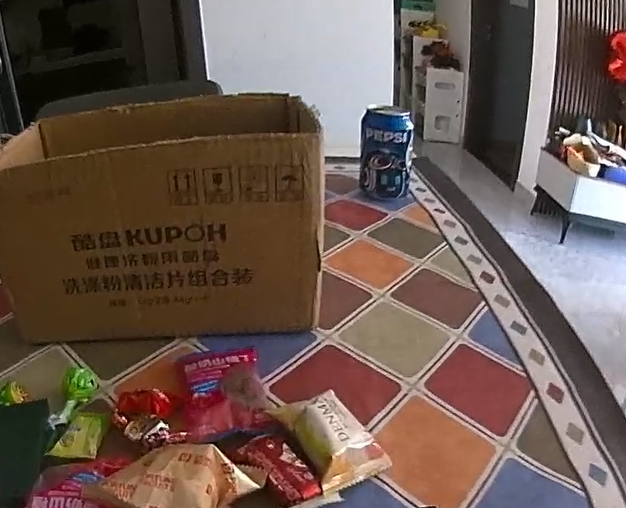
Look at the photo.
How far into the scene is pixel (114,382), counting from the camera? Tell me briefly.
29.6 cm or so.

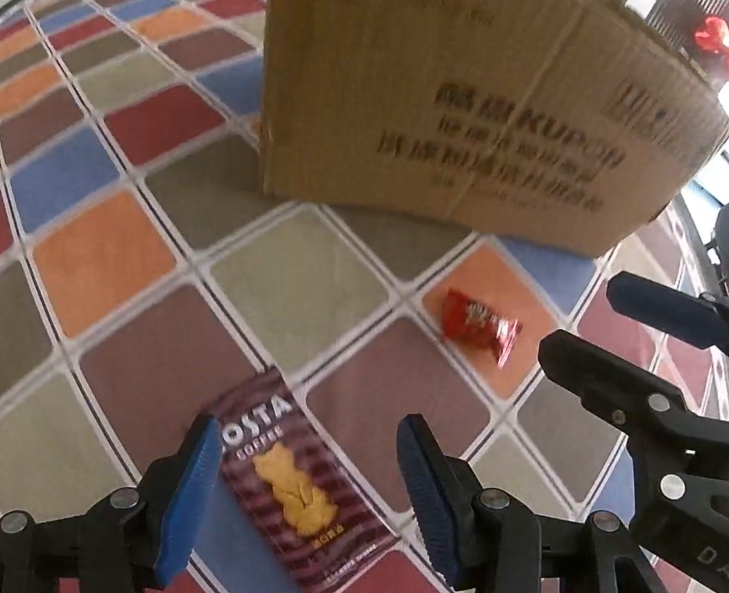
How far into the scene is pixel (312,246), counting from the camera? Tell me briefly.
19.8 cm or so.

